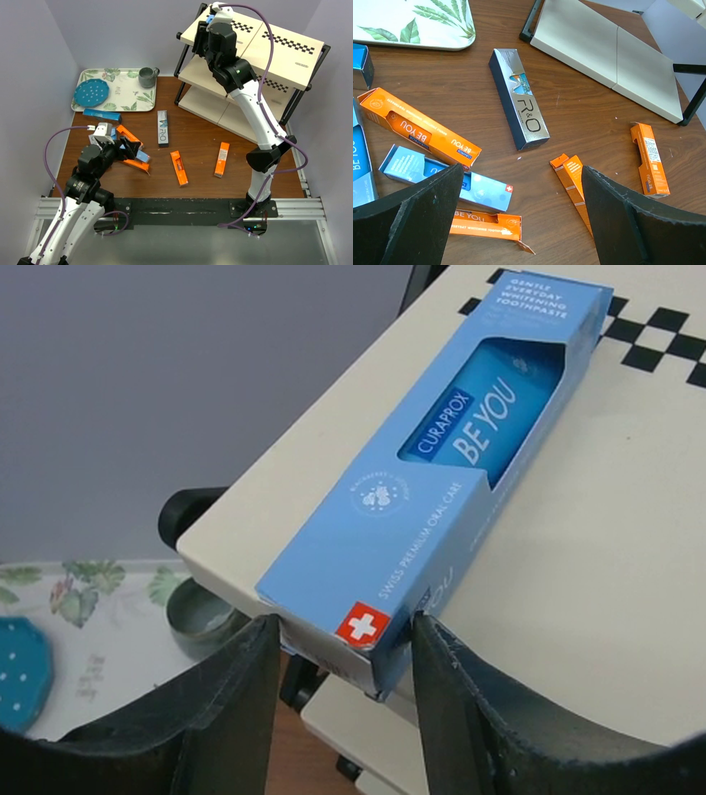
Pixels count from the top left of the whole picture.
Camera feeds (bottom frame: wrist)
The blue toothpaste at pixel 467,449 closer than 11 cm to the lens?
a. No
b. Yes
a
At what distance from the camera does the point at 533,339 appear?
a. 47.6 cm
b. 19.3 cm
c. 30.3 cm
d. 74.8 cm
b
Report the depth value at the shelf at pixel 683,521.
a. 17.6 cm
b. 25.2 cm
a
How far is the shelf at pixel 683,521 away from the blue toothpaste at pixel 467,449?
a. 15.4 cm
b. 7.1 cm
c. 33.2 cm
b
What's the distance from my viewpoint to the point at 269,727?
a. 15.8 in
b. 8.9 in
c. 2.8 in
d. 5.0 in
d
